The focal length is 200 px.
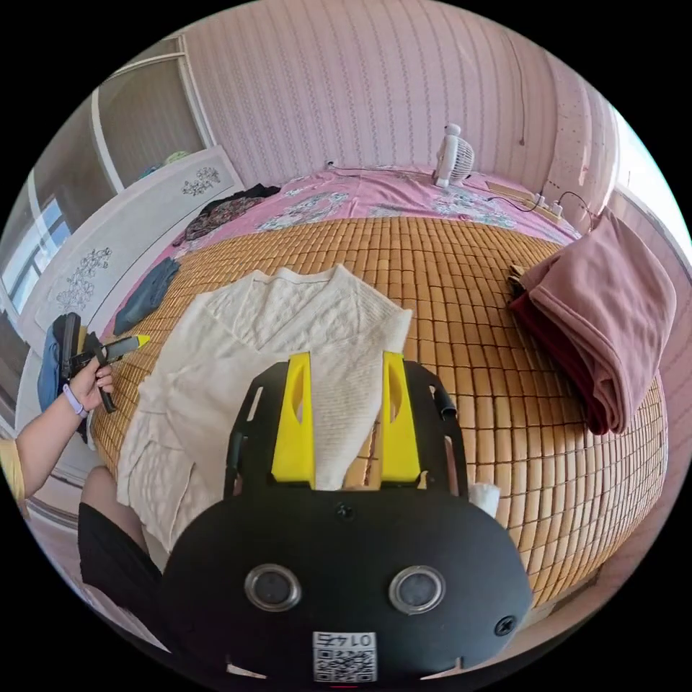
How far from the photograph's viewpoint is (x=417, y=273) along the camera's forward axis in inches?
13.11

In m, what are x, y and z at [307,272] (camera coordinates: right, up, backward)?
(-0.082, 0.164, -0.389)

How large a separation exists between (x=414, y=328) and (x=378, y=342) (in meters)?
0.06

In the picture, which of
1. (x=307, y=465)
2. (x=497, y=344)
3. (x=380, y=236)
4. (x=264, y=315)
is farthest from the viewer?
(x=380, y=236)

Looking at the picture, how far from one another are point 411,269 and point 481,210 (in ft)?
1.59

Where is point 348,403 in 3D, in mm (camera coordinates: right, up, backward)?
(1, -57, -224)

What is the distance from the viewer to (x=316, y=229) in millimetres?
499

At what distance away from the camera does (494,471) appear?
16.2 centimetres

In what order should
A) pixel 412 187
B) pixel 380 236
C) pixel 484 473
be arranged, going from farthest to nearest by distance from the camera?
pixel 412 187
pixel 380 236
pixel 484 473

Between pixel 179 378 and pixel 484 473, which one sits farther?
pixel 179 378

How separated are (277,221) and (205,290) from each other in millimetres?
382

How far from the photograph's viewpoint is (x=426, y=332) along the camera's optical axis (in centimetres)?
26.5

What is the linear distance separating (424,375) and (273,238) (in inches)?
24.38

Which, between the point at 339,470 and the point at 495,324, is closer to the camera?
the point at 339,470

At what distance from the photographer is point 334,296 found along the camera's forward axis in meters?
0.33

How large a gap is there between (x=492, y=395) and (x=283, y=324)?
319 mm

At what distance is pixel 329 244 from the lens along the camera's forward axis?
1.423ft

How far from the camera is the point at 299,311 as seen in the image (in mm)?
328

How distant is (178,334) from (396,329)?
443 mm

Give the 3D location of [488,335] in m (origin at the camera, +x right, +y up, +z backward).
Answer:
(0.202, 0.025, -0.249)

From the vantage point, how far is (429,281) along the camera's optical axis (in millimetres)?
319

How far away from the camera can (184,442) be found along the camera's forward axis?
0.22m
